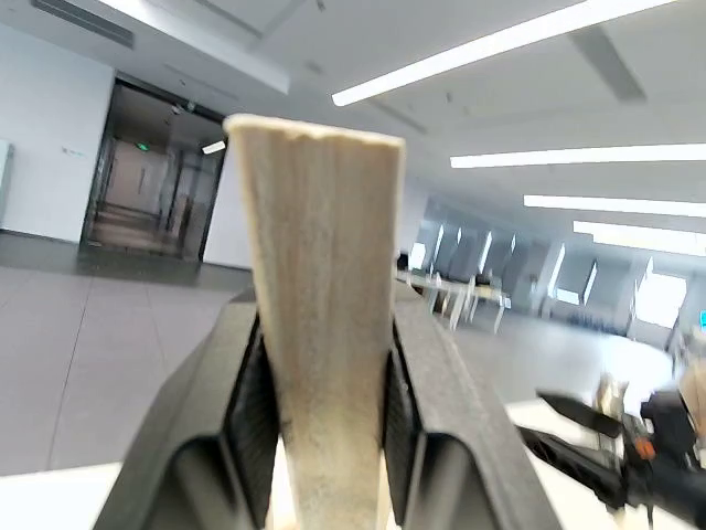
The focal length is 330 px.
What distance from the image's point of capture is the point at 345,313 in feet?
0.201

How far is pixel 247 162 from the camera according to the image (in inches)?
2.13

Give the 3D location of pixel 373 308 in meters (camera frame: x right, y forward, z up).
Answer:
(0.005, 0.061, -0.006)

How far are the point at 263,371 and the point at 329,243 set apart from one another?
0.091ft

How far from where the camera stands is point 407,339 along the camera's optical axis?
6.1 centimetres

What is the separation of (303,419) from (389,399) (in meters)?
0.019

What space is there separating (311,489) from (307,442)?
1.6cm

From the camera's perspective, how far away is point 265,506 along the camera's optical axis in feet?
0.215

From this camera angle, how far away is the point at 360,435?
0.072 meters

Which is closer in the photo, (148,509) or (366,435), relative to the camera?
(148,509)

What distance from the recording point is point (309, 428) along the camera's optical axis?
0.234 feet

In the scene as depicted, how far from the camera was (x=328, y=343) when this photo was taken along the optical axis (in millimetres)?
63

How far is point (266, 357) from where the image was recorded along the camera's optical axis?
0.066 meters

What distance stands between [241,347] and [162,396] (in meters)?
0.014

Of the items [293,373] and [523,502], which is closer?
[523,502]

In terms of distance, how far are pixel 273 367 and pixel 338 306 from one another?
1.8 centimetres

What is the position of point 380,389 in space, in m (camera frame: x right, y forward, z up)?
(0.007, 0.067, -0.023)

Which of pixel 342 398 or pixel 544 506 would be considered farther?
pixel 342 398

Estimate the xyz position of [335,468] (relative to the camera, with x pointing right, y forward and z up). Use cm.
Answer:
(-0.3, 7.6, -4.4)

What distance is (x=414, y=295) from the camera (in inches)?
2.93
